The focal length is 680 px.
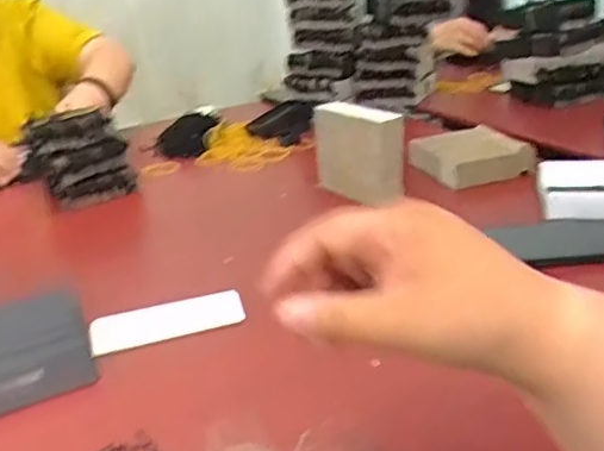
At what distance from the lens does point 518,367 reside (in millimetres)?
302

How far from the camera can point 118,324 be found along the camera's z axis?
1.904 feet

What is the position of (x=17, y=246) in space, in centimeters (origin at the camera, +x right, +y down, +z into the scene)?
(-38.4, 2.9, 91.9)

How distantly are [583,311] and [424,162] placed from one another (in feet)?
1.959

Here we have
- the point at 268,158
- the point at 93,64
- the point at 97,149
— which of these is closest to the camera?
the point at 97,149

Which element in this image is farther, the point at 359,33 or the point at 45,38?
the point at 45,38

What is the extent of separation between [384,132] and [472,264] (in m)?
0.460

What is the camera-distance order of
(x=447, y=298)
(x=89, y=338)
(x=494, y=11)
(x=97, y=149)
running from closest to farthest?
(x=447, y=298) < (x=89, y=338) < (x=97, y=149) < (x=494, y=11)

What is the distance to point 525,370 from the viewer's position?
304mm

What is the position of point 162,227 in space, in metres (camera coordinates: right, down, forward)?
(-0.193, 0.003, 0.942)

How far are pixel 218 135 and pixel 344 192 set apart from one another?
1.145ft

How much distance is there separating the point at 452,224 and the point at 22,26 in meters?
1.233

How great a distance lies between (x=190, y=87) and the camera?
1.882 meters

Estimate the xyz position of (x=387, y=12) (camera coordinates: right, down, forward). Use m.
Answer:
(0.134, -0.333, 1.068)

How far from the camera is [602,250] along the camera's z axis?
649 mm

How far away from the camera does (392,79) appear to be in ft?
3.665

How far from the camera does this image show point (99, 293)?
0.906 metres

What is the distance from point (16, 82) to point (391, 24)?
2.418 ft

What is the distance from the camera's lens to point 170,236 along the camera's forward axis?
933mm

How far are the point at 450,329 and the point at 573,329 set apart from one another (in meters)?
0.058

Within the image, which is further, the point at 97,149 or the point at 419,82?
the point at 419,82

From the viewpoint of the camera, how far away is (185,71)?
1868 millimetres
